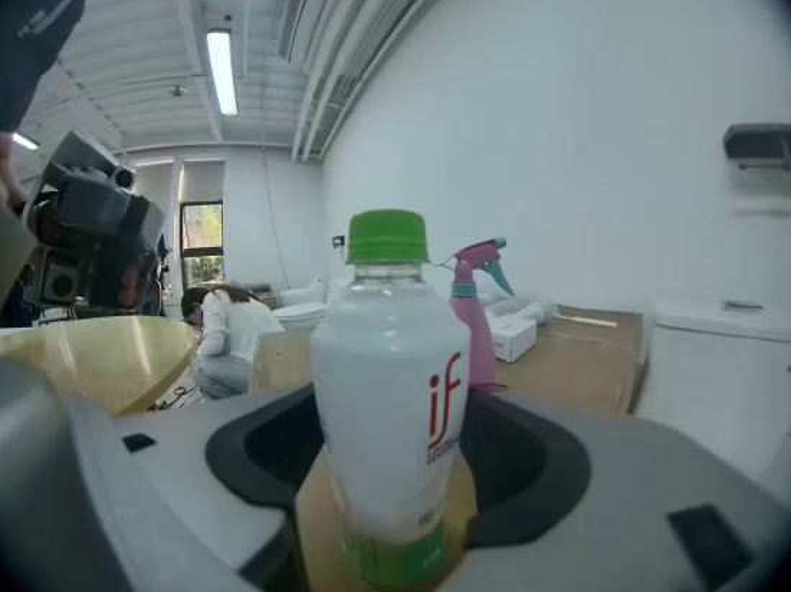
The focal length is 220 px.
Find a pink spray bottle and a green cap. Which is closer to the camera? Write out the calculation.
Pink spray bottle: pixel (482, 255), depth ≈ 21.7 cm
Green cap: pixel (380, 234), depth ≈ 7.2 cm
Depths: 7.2 < 21.7
Answer: green cap
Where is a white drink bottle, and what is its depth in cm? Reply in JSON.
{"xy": [389, 428], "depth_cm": 6.1}
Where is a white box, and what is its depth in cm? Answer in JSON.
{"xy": [514, 334], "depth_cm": 30.9}
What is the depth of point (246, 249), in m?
2.511
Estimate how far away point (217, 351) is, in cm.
71.4
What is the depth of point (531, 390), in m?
0.245
